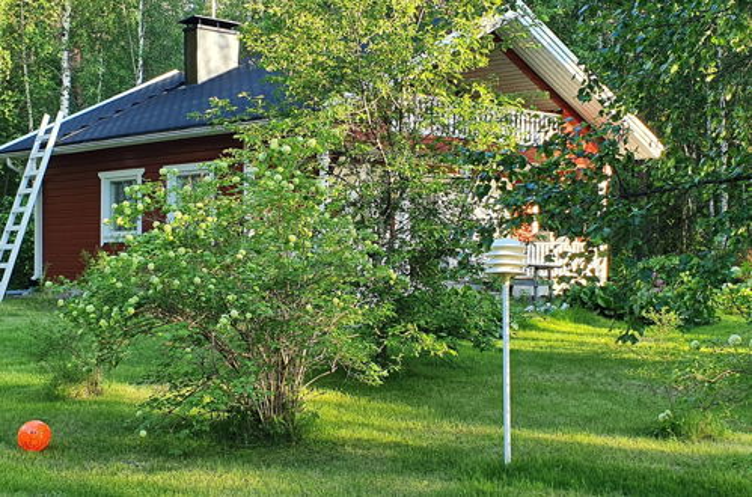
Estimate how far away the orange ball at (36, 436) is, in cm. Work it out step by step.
Opposite edges: (17, 435), (51, 435)
True size: about 23.3 cm
Size in pixels = 51 - 17 = 34 px
Focal length: about 810 px
Depth = focal length * true size / size in pixels = 810 * 23.3 / 34 = 555.1 cm
